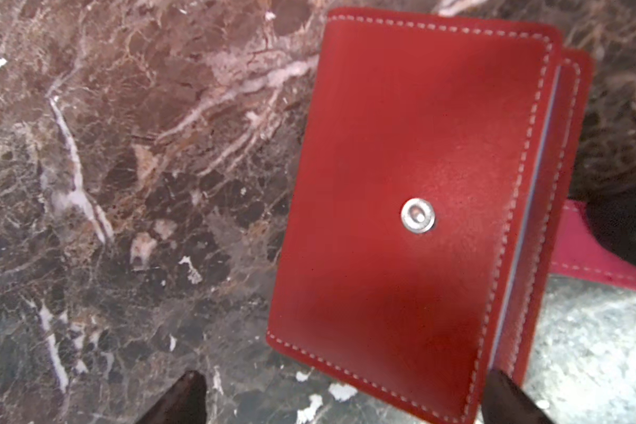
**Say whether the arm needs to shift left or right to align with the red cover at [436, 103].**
Right.

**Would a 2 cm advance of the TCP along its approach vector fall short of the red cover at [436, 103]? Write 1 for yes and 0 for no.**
1

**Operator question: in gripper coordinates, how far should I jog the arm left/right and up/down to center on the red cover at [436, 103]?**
Right by 2.6 cm, up by 6.3 cm.

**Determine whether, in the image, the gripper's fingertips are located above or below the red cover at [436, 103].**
Below.

